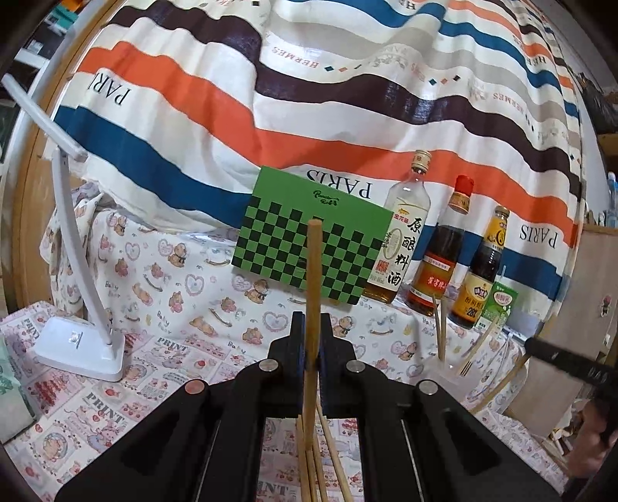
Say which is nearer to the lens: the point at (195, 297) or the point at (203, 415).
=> The point at (203, 415).
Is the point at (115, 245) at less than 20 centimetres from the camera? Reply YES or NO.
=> NO.
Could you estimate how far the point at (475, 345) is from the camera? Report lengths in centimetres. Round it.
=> 33 centimetres.
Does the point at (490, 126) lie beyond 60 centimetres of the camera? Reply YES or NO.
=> NO.
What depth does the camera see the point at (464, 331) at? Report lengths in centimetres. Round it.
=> 35 centimetres.
